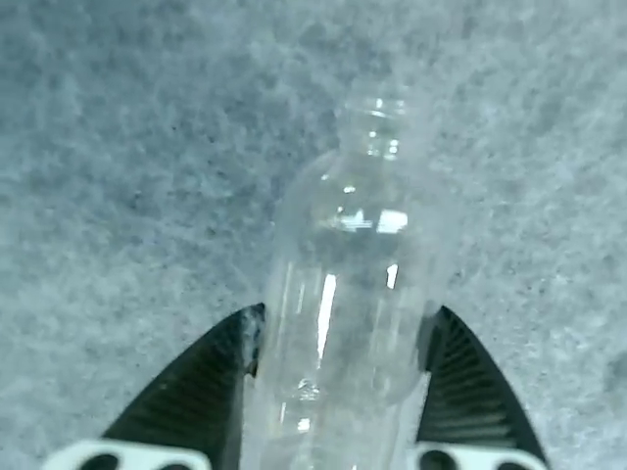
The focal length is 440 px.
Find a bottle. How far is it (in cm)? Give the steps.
Pixel: (362, 259)
Endpoints: (271, 268), (441, 293)
Span in pixels = √((441 - 271)² + (293 - 268)²) = 172 px
True span ≈ 5.0 cm
Distance from the camera = focal length · true span / span in pixels = 440 · 5.0 / 172 = 12.8 cm
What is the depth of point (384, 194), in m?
0.114
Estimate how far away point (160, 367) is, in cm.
14.5
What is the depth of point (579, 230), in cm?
12.4
